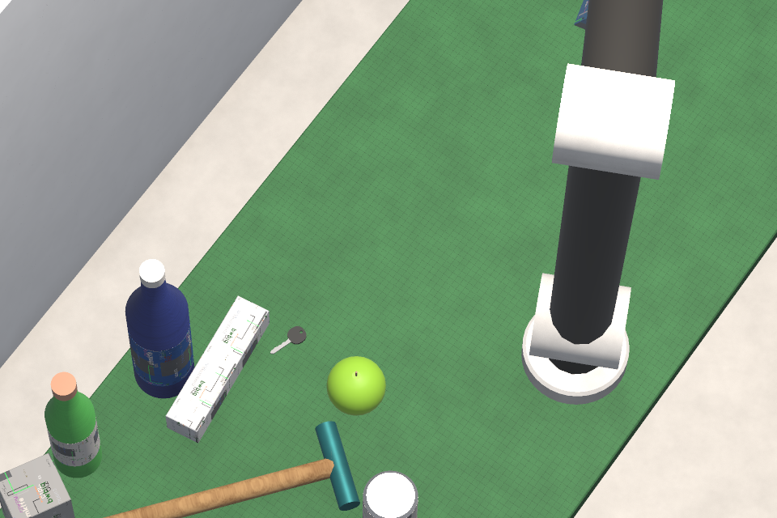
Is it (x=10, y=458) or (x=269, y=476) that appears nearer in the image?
(x=269, y=476)

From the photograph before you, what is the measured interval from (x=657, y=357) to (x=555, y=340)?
0.198 meters

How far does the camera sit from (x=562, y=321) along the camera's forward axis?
12.873 feet

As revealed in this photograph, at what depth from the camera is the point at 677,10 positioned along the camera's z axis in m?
4.333

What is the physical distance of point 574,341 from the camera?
13.024 ft

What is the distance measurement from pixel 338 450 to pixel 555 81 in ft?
1.965

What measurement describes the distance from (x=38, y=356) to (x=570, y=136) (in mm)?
1656

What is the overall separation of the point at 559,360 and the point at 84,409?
595 mm

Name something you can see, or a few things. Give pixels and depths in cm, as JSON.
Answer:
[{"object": "hammer", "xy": [267, 483], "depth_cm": 402.0}, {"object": "key", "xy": [292, 338], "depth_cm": 412.5}]

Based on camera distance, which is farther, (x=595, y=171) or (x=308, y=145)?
(x=308, y=145)

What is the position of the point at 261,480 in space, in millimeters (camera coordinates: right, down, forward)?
(-156, 271, 4021)

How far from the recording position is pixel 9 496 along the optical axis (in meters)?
3.900

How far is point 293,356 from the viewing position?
411.8 cm

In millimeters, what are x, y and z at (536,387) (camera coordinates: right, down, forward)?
(185, 160, 4097)

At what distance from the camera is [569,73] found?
10.846 ft

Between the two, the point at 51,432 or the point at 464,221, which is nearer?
the point at 51,432

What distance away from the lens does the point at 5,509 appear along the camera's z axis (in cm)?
395.0

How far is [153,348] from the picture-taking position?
3.948 metres
